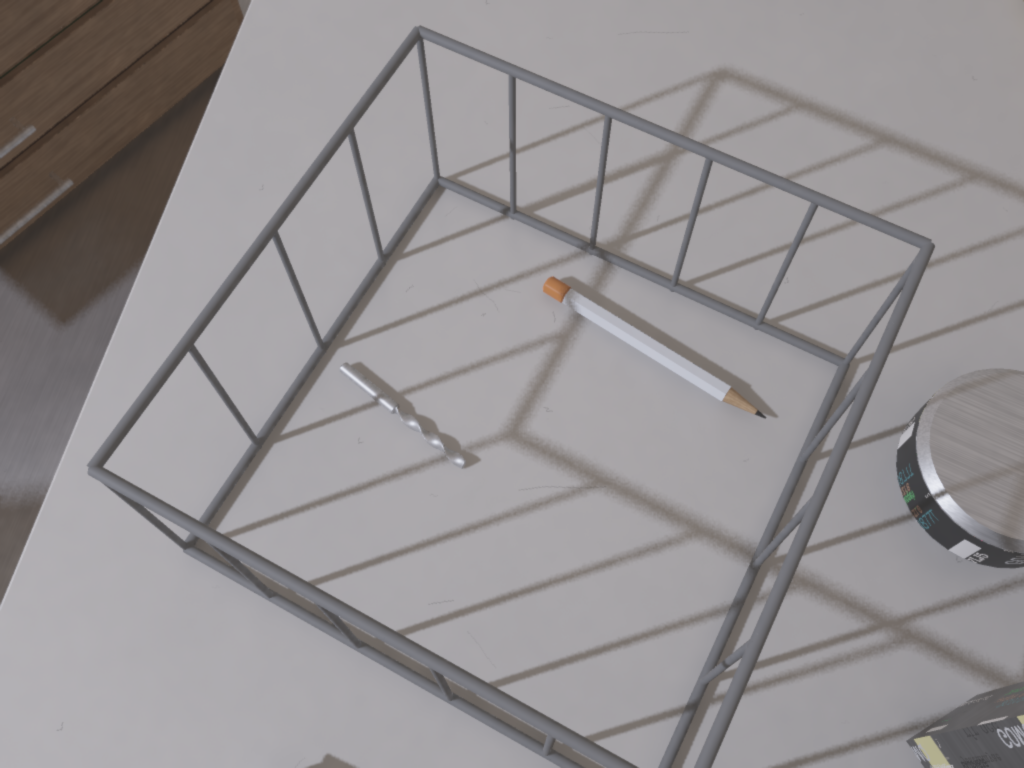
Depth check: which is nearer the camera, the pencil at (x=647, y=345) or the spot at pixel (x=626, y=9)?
pencil at (x=647, y=345)
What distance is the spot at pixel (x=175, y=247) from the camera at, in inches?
20.3
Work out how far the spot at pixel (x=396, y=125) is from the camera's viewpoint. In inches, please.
21.5
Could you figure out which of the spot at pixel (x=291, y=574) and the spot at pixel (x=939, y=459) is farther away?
spot at pixel (x=939, y=459)
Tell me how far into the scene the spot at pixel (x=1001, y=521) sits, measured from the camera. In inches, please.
16.5
